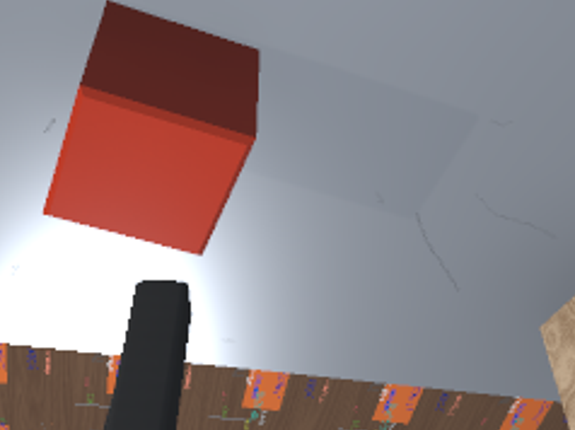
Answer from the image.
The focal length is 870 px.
**Is the spot at pixel column 20, row 54 less than 8 cm from the camera? (Y/N)**
N

**Tell me if the cube at column 155, row 131 is nearer to the camera than 9 cm. (Y/N)**
N

**How much distance separates the camera from the spot at pixel column 163, row 78?**
~16.1 cm

**How far are the spot at pixel column 20, row 54 and the cube at column 155, row 131 from each other?**
~4.6 cm

**What's the z-distance of the spot at pixel column 566, row 78 from the camera?**
~18.7 cm

**For the log: distance between the spot at pixel column 163, row 78 and the spot at pixel column 566, row 78?**
~8.8 cm

**Need depth of the spot at pixel column 414, row 136 from the camera.**
~19.8 cm

**what depth is the spot at pixel column 382, row 182 at**
~20.7 cm

